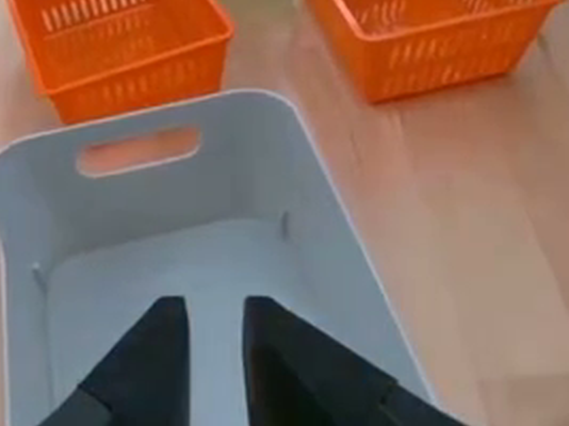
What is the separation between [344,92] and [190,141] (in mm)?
110

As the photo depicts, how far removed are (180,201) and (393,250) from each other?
0.107 m

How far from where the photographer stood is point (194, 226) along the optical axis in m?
0.360

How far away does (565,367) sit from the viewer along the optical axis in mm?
309

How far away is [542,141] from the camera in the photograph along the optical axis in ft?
1.304

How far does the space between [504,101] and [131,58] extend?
234mm

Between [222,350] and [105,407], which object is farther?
[222,350]

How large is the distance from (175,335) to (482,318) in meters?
0.261

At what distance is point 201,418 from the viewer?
0.955ft

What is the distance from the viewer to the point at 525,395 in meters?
0.300

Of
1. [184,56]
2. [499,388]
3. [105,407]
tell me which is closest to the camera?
[105,407]

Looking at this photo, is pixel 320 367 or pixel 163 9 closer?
pixel 320 367

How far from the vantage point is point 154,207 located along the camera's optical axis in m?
0.344

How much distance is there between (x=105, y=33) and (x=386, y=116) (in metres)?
0.208

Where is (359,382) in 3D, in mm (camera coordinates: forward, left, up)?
(76, -8, -18)

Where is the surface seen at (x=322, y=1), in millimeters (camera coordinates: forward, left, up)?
(431, -21, 129)

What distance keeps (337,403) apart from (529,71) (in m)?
0.402

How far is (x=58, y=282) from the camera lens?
338mm

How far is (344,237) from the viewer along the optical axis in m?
0.266

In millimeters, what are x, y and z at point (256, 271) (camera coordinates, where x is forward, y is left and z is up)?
(341, 15, -29)

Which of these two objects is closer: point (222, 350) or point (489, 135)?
point (222, 350)

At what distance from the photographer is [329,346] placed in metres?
0.086

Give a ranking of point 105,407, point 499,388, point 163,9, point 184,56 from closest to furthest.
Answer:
point 105,407 < point 499,388 < point 184,56 < point 163,9
